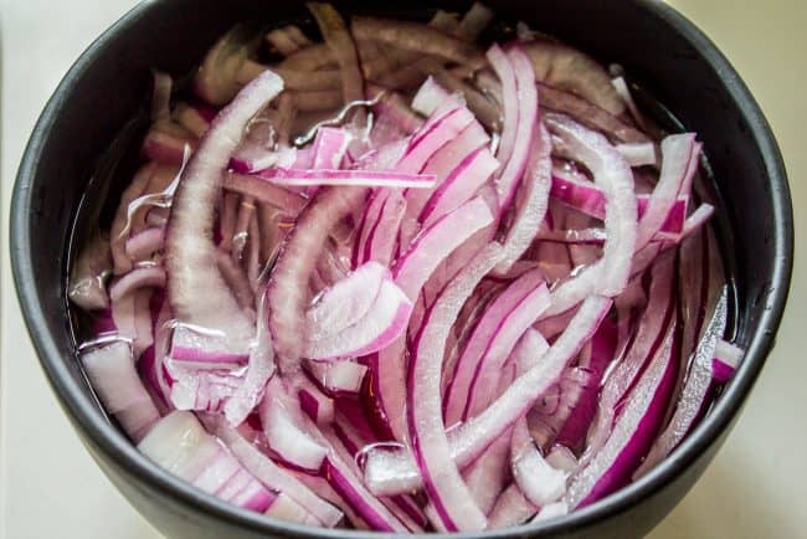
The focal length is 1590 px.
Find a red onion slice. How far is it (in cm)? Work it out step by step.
Pixel: (199, 220)
Opposite edges: (191, 322), (256, 78)
Apparent size = √((256 − 191)² + (322 − 78)²) = 253 px
Physical size ≈ 5.1 cm
Depth = focal length × physical size / apparent size = 1590 × 5.1 / 253 = 32.1 cm
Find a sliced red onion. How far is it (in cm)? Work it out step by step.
Pixel: (430, 405)
Opposite edges: (440, 524), (487, 249)
Apparent size = √((487 − 440)² + (524 − 249)²) = 279 px
Physical size ≈ 5.2 cm
Depth = focal length × physical size / apparent size = 1590 × 5.2 / 279 = 29.6 cm
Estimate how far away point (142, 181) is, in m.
0.336
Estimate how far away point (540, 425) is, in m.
0.307
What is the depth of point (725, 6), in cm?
39.5
